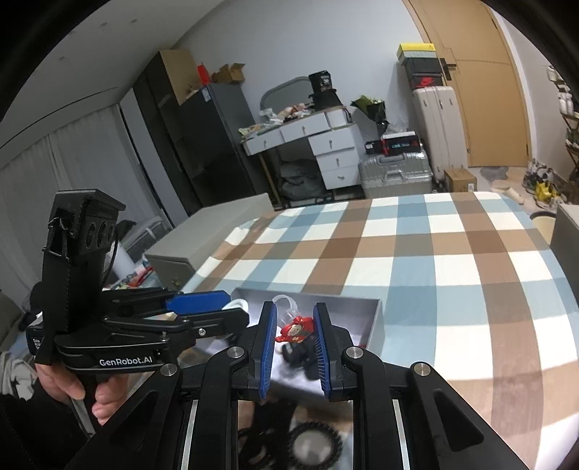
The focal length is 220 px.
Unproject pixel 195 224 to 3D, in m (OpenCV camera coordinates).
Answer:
(-0.357, -0.097, 0.740)

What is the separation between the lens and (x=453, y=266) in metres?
0.249

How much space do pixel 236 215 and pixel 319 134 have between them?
122.7 cm

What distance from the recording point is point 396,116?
5.041 feet

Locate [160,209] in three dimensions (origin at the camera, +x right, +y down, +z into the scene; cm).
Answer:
(-202.1, -62.2, 286.7)

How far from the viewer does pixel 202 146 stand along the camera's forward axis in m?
1.962

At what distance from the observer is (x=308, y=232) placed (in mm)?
483

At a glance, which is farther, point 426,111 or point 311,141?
point 311,141

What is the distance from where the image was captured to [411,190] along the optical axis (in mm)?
1232

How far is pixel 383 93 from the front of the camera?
1456mm

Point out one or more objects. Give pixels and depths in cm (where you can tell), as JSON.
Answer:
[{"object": "small red figure charm", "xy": [298, 328], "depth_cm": 12.4}, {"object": "clear plastic ring", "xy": [286, 302]}, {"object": "white dresser", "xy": [326, 145], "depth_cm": 154.8}]

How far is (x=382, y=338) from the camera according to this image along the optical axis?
19.0 cm

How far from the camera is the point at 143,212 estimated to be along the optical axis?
9.029ft

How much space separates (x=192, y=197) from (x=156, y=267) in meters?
2.166

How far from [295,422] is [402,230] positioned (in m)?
0.341

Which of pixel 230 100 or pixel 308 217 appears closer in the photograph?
pixel 308 217

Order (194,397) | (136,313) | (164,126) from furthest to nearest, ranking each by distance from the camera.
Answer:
(164,126) → (136,313) → (194,397)

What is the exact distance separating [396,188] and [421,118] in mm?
597
